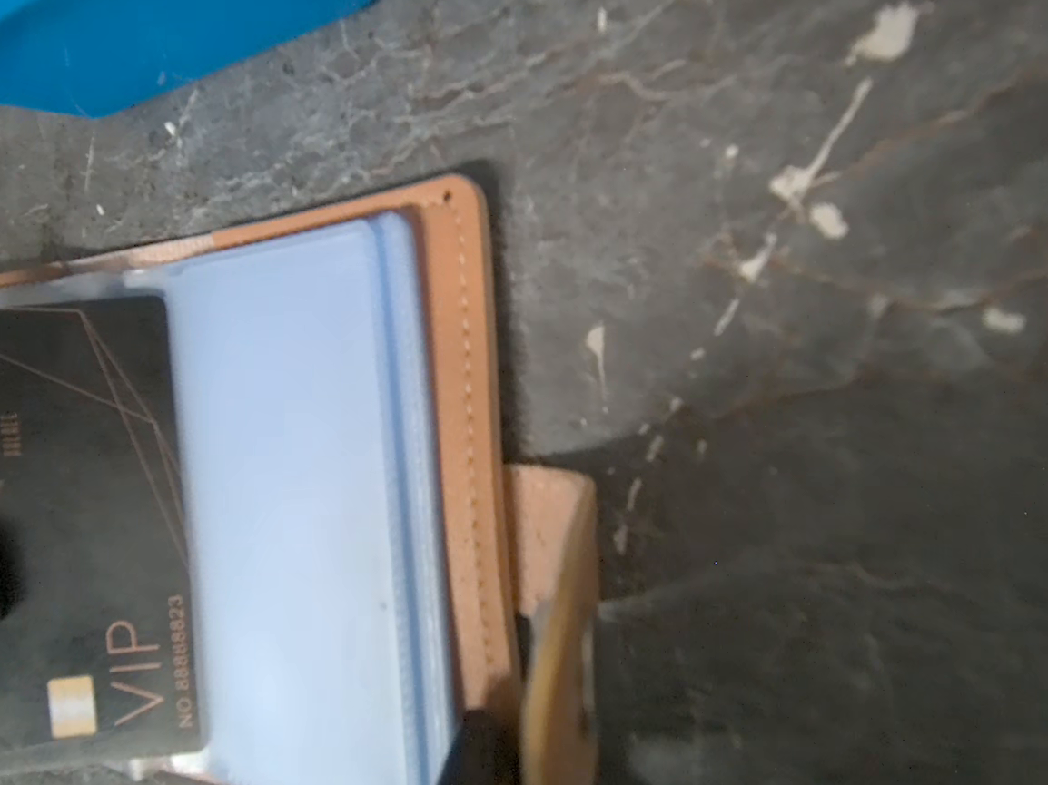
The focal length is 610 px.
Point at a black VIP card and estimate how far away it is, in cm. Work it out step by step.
Location: (33, 397)
Opposite edges: (25, 309), (67, 766)
Apparent span = √((67 - 25)² + (766 - 309)²) = 459 px
Real span ≈ 8.6 cm
Depth = focal length × real span / apparent span = 610 × 8.6 / 459 = 11.4 cm
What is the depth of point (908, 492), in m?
0.073
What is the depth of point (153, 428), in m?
0.119
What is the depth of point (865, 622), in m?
0.076
